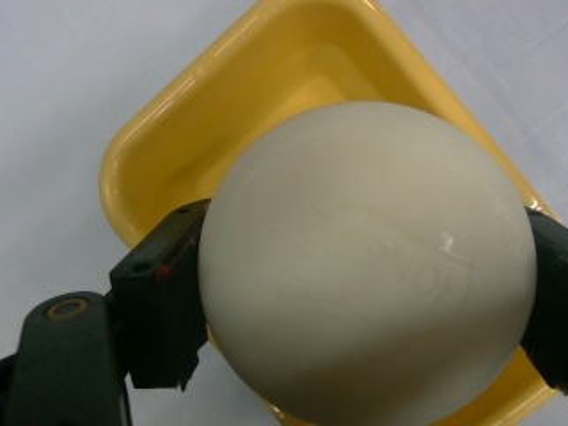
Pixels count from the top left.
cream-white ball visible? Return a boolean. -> true
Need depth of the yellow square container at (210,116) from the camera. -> 117 mm
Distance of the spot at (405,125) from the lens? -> 69 mm
